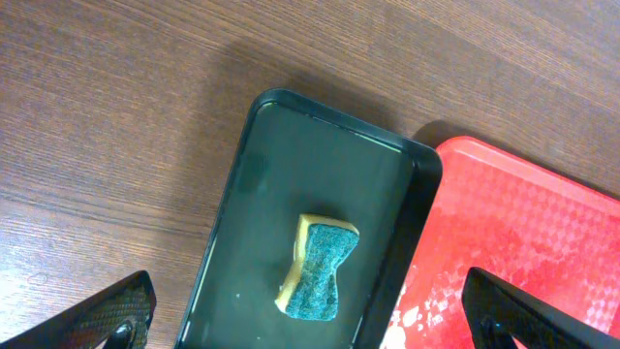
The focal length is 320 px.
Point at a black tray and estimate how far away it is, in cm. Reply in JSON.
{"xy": [322, 164], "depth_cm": 30.4}
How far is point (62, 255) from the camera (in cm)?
25.6
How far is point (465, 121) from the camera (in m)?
0.348
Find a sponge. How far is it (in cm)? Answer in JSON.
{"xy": [327, 237], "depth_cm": 28.4}
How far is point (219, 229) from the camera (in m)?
0.285
